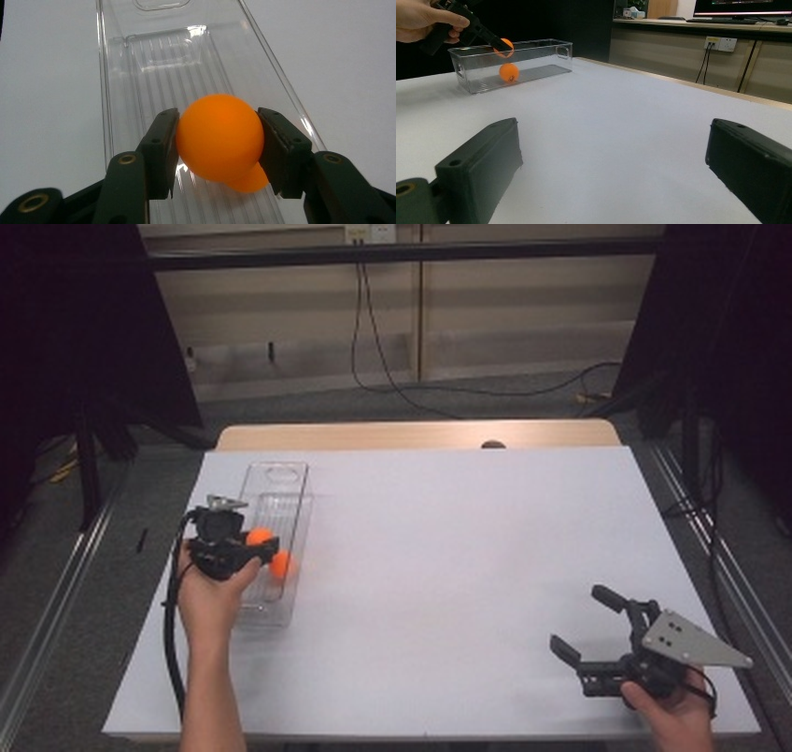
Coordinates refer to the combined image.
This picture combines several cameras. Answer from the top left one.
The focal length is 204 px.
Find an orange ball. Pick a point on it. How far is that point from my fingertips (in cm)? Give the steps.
Where the fingertips would meet: at (215, 125), depth ≈ 11.4 cm
Orange ball: at (219, 136), depth ≈ 6.8 cm
Ahead = object depth - fingertip depth = 6.8 - 11.4 = -4.6 cm
Right of the fingertips ≈ -0.2 cm
Down from the fingertips ≈ 0.1 cm
Distance = √(ahead² + right² + down²) = √((-4.6)² + (-0.2)² + 0.1²) = 4.6 cm
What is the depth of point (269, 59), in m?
0.21
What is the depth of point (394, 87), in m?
0.20
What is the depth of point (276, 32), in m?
0.23
